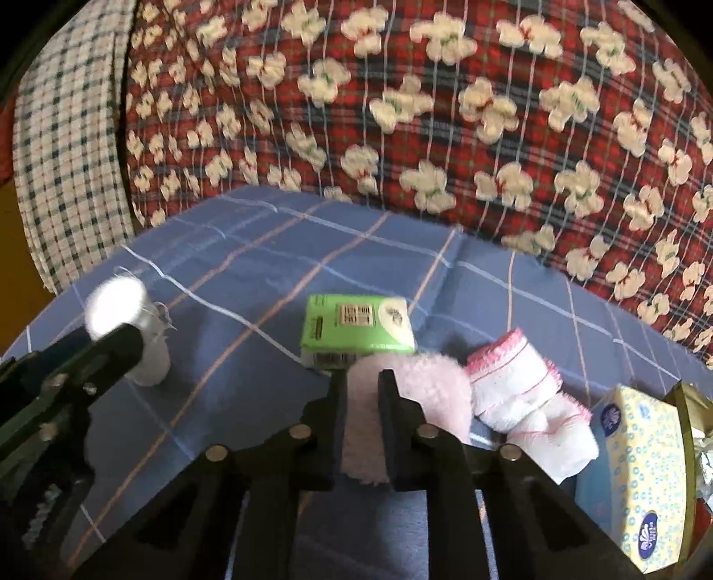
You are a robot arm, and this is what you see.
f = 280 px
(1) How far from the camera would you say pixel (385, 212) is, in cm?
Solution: 36.4 cm.
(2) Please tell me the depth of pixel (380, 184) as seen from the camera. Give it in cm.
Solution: 34.8 cm or so.
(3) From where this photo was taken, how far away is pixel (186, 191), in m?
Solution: Its depth is about 0.513 m.
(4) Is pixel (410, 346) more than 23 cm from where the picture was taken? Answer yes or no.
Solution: No
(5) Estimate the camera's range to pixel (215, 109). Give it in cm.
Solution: Pixel (215, 109) sits about 37.5 cm away.
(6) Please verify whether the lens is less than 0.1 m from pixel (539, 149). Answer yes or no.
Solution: No
